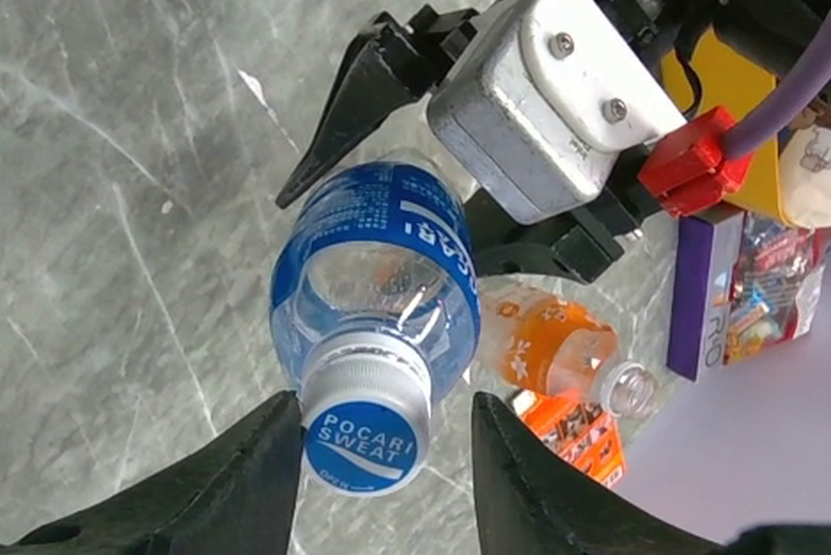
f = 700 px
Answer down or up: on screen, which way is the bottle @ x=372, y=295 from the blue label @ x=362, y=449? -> up
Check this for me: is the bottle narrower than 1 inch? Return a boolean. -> false
